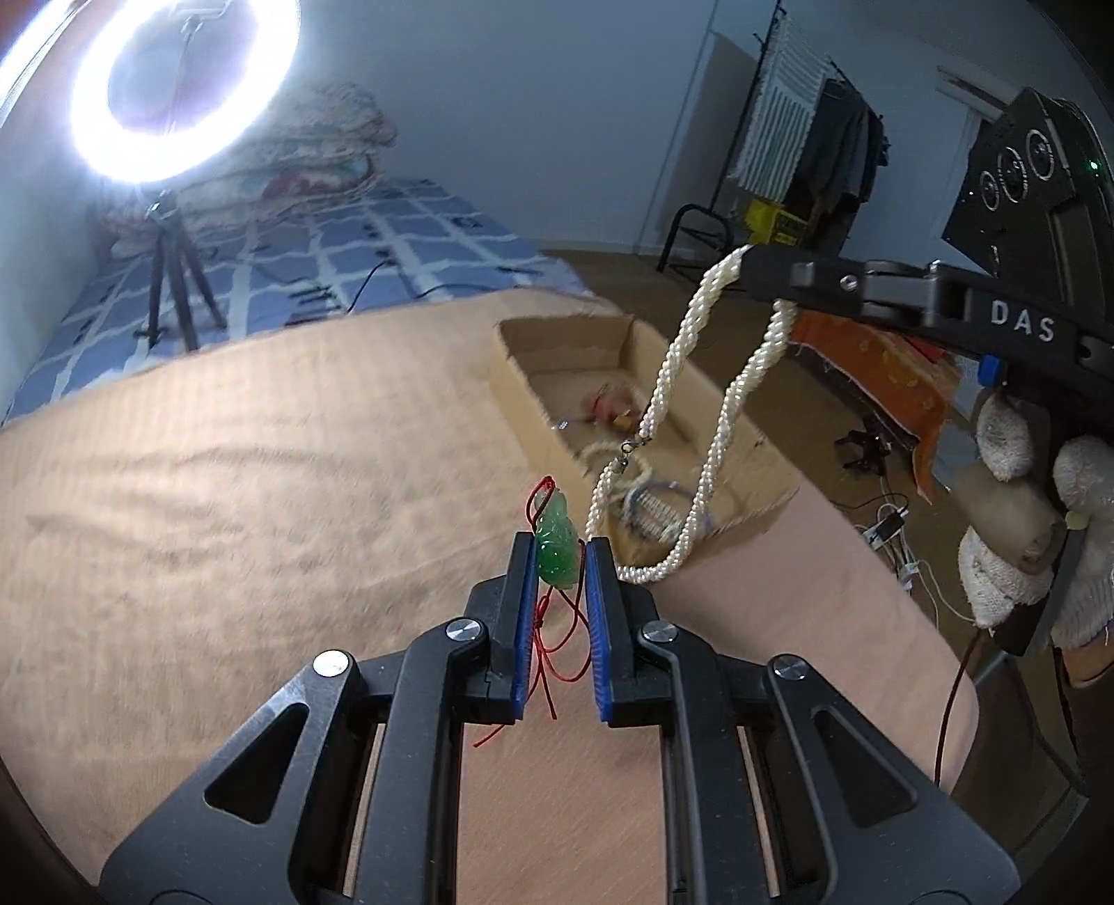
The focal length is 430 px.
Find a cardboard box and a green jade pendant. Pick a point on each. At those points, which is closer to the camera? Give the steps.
Cardboard box: at (547, 363), depth ≈ 43.6 cm
Green jade pendant: at (558, 545), depth ≈ 11.8 cm
Depths: 11.8 < 43.6
Closer: green jade pendant
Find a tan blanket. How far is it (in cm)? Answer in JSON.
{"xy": [210, 520], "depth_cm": 22.8}
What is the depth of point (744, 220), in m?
1.86
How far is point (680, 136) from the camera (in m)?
1.66
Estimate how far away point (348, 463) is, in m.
0.30
